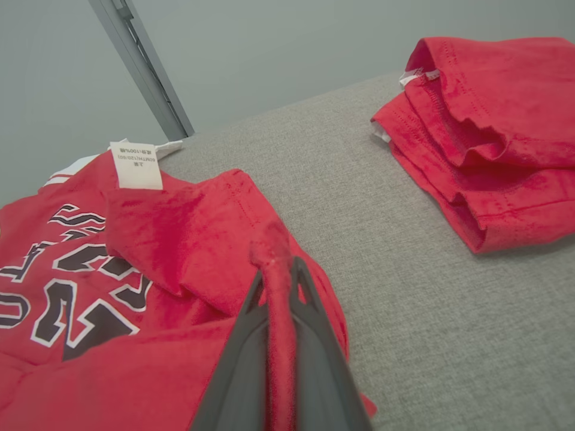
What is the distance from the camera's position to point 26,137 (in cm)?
60.0

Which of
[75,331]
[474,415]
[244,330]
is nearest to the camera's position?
[244,330]

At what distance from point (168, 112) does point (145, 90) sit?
5.6cm

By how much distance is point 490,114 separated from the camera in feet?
0.563

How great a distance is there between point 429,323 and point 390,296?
0.78 inches

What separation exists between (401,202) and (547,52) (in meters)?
0.150

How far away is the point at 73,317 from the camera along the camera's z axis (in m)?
0.140

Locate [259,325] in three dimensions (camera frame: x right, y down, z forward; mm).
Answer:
(-7, 27, 71)

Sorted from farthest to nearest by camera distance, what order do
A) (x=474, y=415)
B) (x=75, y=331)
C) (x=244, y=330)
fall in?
(x=75, y=331) > (x=474, y=415) > (x=244, y=330)

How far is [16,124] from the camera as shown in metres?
0.582

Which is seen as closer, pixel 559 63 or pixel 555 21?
pixel 559 63

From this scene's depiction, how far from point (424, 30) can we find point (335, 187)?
560 mm

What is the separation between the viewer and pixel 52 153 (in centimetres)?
63.0

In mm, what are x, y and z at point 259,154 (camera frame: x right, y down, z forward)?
(-25, -53, 262)

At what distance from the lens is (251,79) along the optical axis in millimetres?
601

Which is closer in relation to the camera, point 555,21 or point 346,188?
point 346,188

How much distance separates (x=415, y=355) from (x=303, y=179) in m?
0.136

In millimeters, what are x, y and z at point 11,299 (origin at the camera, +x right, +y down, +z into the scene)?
(-170, 51, 168)

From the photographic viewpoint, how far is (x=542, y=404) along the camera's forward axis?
0.310 feet

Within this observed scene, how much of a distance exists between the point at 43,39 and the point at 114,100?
0.464ft

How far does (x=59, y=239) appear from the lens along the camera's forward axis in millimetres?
203

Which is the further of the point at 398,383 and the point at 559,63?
the point at 559,63

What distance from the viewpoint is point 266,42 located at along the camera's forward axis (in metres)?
0.567
